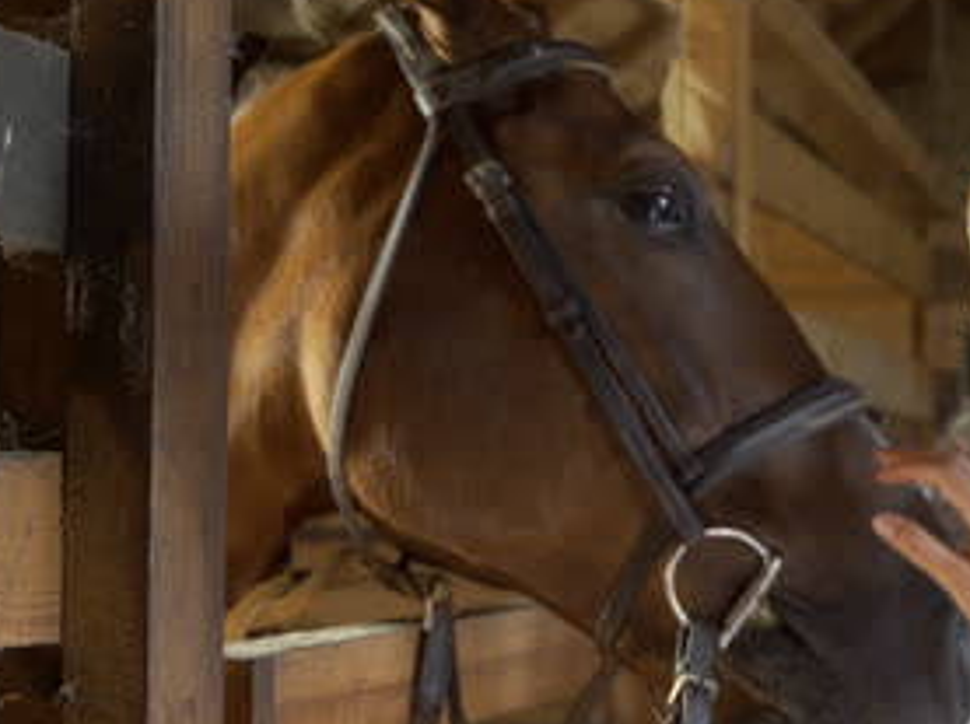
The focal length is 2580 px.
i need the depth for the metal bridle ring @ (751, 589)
160.9cm from the camera.
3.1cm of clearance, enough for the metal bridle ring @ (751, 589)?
no
